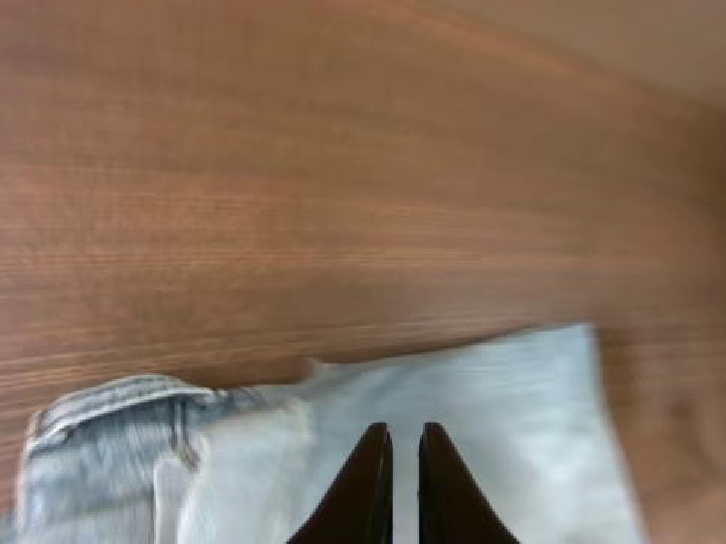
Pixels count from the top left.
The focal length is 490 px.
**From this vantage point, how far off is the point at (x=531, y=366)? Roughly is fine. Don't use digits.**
Twenty-eight centimetres

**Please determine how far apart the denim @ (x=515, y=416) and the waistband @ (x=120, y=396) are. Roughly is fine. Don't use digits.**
Nineteen centimetres

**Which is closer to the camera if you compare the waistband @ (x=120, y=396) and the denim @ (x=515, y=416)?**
The waistband

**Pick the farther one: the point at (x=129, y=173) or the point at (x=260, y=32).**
The point at (x=260, y=32)

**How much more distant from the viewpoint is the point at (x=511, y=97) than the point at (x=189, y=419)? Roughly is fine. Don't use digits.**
Thirteen centimetres

